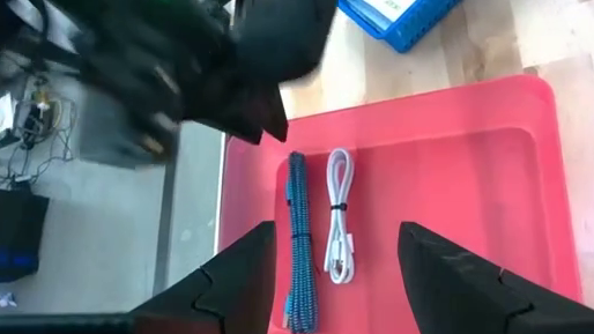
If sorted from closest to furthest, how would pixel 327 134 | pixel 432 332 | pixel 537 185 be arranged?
pixel 432 332 → pixel 537 185 → pixel 327 134

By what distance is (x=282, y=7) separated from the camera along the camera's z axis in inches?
7.23

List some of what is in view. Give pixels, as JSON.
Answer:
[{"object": "white bundled cable", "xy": [339, 215]}, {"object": "teal braided cable", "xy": [301, 242]}]

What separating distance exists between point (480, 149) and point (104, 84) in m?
0.264

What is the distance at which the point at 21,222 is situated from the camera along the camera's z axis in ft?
7.044

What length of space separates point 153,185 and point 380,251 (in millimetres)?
1717

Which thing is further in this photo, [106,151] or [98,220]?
[98,220]

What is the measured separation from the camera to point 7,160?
107.35 inches

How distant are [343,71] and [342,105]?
0.125 ft

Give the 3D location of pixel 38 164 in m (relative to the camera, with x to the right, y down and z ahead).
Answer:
(-1.695, -0.015, 2.471)

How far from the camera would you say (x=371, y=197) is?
1.085ft

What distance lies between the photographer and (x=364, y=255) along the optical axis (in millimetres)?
320

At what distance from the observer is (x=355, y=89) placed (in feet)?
1.210

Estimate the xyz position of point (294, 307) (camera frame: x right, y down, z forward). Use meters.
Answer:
(-0.002, 0.121, 0.318)

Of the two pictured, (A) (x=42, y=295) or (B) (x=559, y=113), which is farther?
(A) (x=42, y=295)

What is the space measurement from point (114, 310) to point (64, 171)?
1019 mm

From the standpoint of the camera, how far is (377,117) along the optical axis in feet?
1.074

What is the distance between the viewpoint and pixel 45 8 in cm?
17.4
